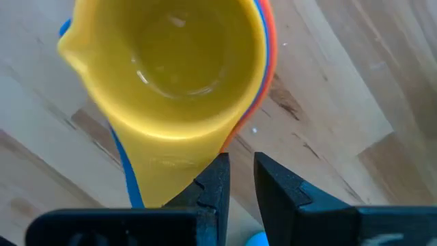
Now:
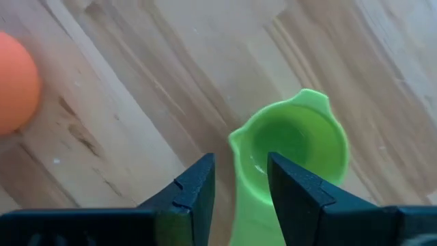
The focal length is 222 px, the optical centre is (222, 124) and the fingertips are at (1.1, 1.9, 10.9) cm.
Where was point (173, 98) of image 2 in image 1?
[393, 51]
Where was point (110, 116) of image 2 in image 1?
[319, 76]
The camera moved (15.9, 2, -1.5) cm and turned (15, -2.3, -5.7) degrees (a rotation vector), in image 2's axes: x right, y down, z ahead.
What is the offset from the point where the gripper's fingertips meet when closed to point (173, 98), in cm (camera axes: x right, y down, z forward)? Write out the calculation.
Same point in image 1: (393, 51)
Lens distortion: small
With the camera's turn undone = (393, 51) rotated by (-15, 2.3, 5.7) degrees = (404, 127)
Disparity in x = 404 - 173 = 231 px
Pixels from centre = 404 - 222 = 182 px
Depth = (focal length * move right - pixels from centre * move ahead) / disparity = (222 * 15.9 - 182 * (-1.5)) / 231 = (3529.8 - (-273)) / 231 = 3802.8 / 231 = 16.5 cm
Right of the camera = (x - centre x) * depth / focal length = (173 - 222) * 16.5 / 222 = -3.6 cm
Down from the camera = (y - centre y) * depth / focal length = (98 - 124) * 16.5 / 222 = -1.9 cm
From the fingertips = (right, down, depth) - fingertips = (-3.6, -1.9, 16.5) - (1.1, 1.9, 10.9) = (-4.7, -3.8, 5.6) cm
If I closed now, would that point be between the fingertips? no
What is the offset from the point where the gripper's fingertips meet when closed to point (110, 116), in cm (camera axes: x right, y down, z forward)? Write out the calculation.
Same point in image 1: (319, 76)
Lens distortion: small
With the camera's turn undone = (319, 76) rotated by (-15, 2.3, 5.7) degrees = (330, 145)
Disparity in x = 330 - 110 = 220 px
Pixels from centre = 330 - 222 = 108 px
Depth = (focal length * move right - pixels from centre * move ahead) / disparity = (222 * 15.9 - 108 * (-1.5)) / 220 = (3529.8 - (-162)) / 220 = 3691.8 / 220 = 16.8 cm
Right of the camera = (x - centre x) * depth / focal length = (110 - 222) * 16.8 / 222 = -8.5 cm
Down from the camera = (y - centre y) * depth / focal length = (116 - 124) * 16.8 / 222 = -0.6 cm
From the fingertips = (right, down, depth) - fingertips = (-8.5, -0.6, 16.8) - (1.1, 1.9, 10.9) = (-9.6, -2.5, 5.9) cm
If I closed now, would that point be between the fingertips? no
